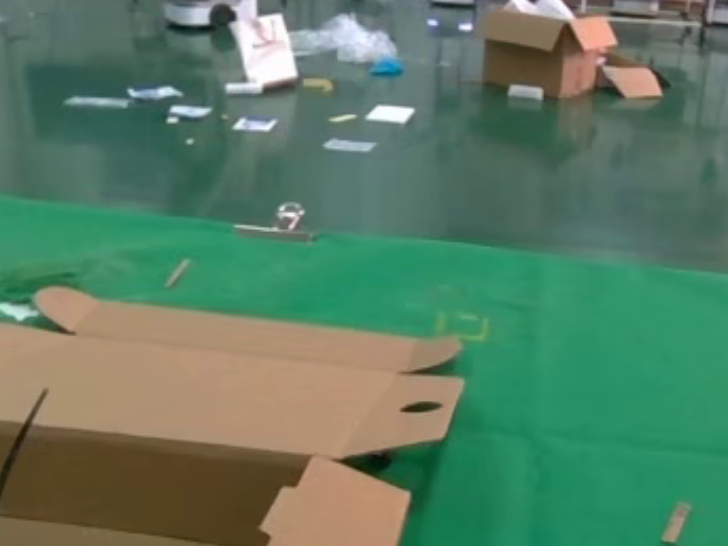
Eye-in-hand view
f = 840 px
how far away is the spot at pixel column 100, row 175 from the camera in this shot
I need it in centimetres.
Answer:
299.7 cm
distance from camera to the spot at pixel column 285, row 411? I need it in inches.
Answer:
18.5 in
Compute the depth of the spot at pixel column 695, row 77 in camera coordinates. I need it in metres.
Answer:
4.244 m
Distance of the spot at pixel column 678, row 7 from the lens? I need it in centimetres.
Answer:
520.4 cm
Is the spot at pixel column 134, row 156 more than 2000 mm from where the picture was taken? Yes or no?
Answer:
yes
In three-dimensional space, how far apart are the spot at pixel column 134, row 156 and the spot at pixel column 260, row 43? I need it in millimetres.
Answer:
993 mm
